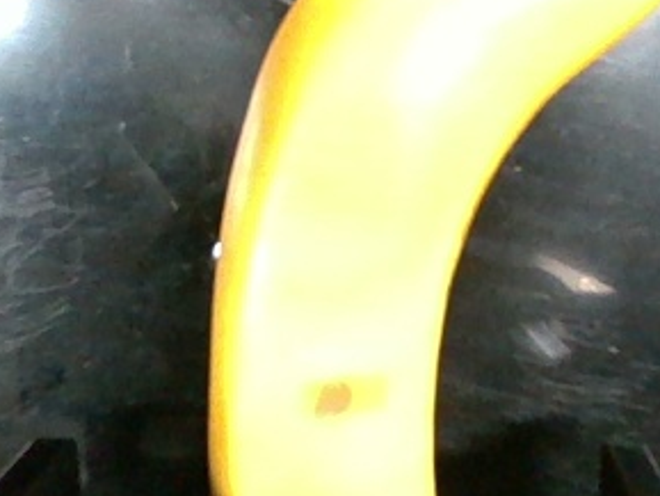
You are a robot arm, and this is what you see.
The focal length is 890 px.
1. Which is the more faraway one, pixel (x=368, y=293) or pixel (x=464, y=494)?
pixel (x=464, y=494)
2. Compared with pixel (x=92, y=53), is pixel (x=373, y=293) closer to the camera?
yes
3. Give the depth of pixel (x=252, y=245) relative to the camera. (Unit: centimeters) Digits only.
11.8
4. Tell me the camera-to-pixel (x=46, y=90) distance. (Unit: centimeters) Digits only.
15.3
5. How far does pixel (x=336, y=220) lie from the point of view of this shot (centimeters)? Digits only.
11.7
